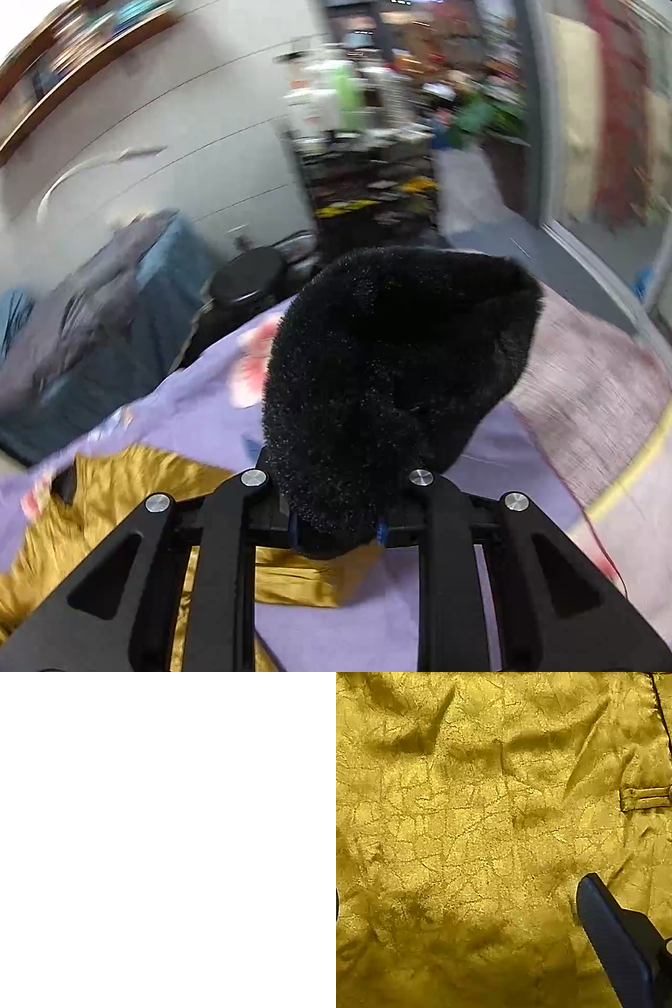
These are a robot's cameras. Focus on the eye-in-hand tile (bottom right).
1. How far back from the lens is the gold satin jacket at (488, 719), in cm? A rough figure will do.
~18 centimetres
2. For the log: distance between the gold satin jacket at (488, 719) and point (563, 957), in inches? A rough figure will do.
~5 inches
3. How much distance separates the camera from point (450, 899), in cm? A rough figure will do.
~17 centimetres
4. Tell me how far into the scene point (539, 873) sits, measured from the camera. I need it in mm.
~177 millimetres
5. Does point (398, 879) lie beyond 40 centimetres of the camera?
no
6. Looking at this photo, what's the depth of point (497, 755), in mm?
~181 millimetres
